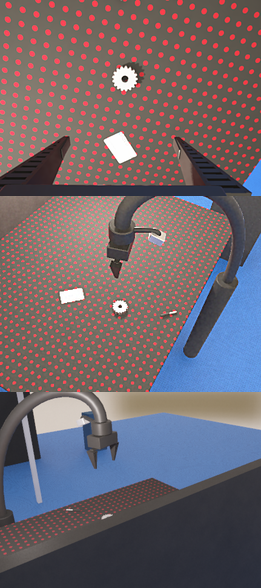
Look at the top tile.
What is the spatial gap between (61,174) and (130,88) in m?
0.33

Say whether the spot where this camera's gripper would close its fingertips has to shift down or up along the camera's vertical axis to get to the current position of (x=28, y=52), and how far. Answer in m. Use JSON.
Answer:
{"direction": "up", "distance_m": 0.137}

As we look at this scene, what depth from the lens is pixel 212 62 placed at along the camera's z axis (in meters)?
0.38

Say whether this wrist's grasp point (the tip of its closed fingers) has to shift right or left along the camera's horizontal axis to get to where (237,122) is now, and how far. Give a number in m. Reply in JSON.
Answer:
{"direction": "right", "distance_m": 0.284}

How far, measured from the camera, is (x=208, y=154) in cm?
46.6

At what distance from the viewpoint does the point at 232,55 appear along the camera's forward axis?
0.37 metres

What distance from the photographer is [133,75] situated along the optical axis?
1.206 feet

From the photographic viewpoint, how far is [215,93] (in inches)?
15.92

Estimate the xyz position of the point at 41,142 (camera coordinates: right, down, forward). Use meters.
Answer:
(-0.232, 0.116, 0.440)

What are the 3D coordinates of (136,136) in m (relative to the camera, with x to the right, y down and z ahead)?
(0.015, 0.101, 0.441)

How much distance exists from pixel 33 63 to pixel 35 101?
3.60 inches

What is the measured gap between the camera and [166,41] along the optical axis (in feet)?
1.18

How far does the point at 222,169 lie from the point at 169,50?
1.237 ft

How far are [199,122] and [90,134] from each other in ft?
0.93

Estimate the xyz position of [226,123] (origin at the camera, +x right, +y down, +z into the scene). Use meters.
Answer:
(0.248, 0.067, 0.434)

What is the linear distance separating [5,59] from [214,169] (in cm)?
43.6

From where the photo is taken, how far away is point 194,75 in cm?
38.8

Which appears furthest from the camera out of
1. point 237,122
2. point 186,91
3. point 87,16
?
point 237,122

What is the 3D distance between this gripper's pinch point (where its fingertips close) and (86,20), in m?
0.28

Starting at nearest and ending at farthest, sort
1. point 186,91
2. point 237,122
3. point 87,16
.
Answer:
point 87,16 < point 186,91 < point 237,122

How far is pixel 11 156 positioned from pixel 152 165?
0.38 metres

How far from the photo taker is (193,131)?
43.9cm

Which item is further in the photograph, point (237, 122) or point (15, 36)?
point (237, 122)

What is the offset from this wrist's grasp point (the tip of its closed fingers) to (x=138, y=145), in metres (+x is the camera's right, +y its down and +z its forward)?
(0.029, 0.088, 0.294)

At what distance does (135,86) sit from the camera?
39.3 cm

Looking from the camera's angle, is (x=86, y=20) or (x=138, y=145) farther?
(x=138, y=145)
